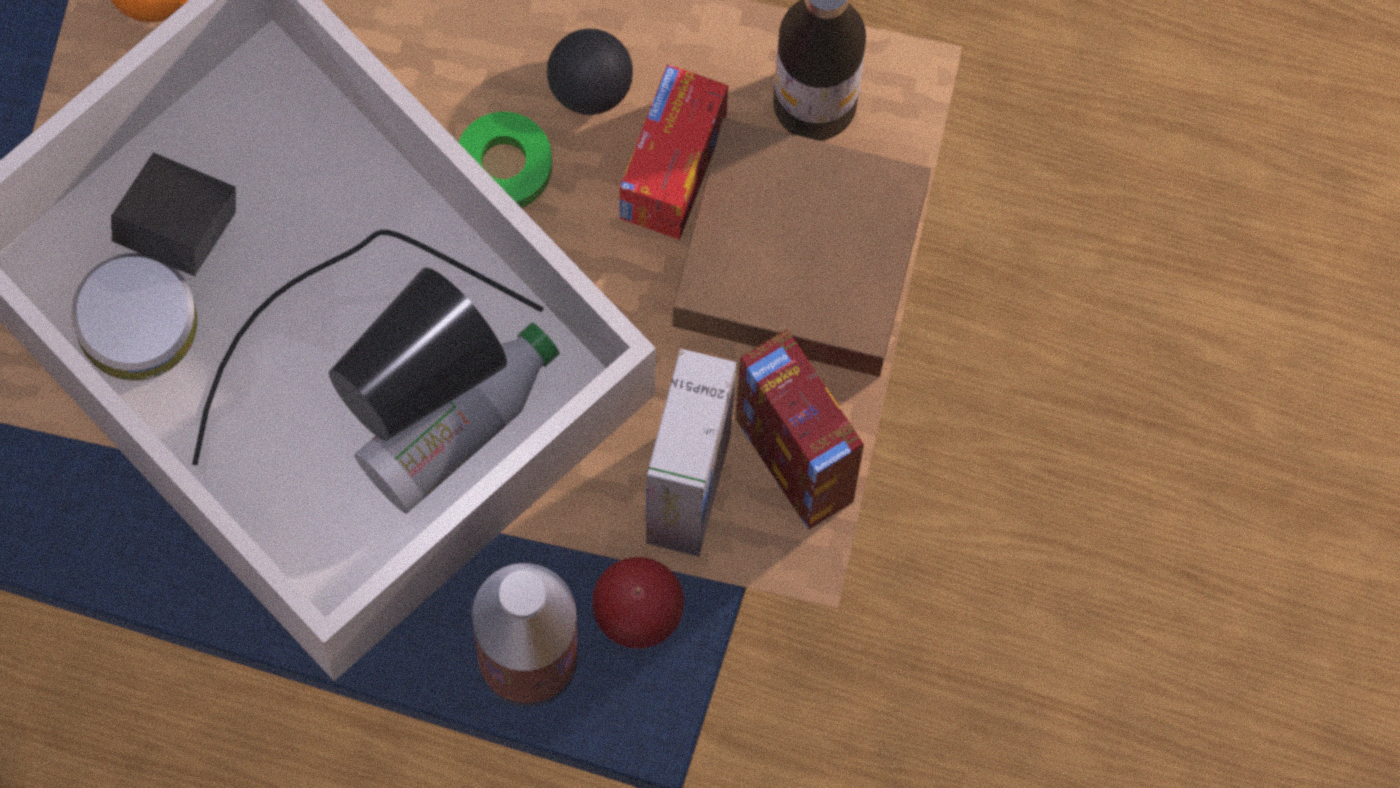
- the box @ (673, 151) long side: 0.1 meters
